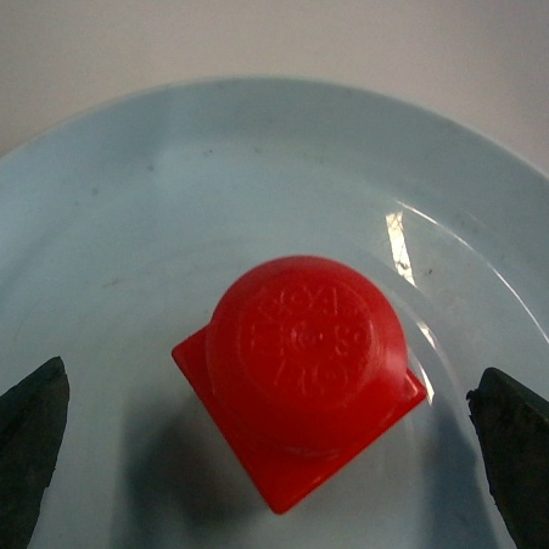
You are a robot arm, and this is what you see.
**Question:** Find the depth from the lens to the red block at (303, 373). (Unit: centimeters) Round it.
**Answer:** about 7 centimeters

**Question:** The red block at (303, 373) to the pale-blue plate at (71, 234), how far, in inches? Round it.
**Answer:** about 3 inches

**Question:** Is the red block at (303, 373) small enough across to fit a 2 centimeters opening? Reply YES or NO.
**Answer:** NO

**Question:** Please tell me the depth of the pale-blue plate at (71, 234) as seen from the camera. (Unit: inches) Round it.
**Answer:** about 5 inches

